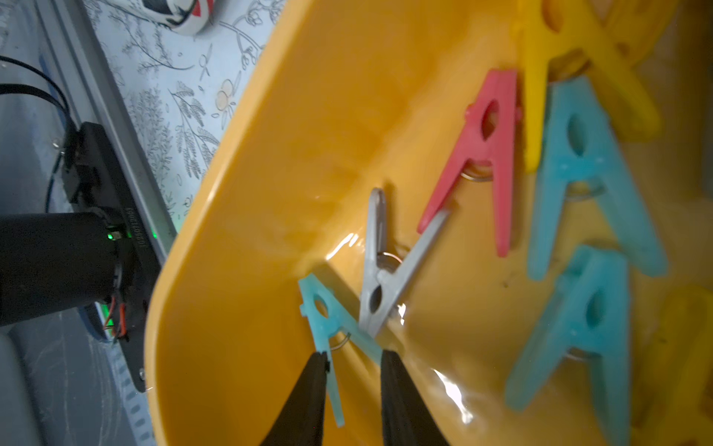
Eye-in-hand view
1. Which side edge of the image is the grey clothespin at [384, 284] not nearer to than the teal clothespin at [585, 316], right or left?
right
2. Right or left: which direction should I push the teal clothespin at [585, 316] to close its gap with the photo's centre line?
left
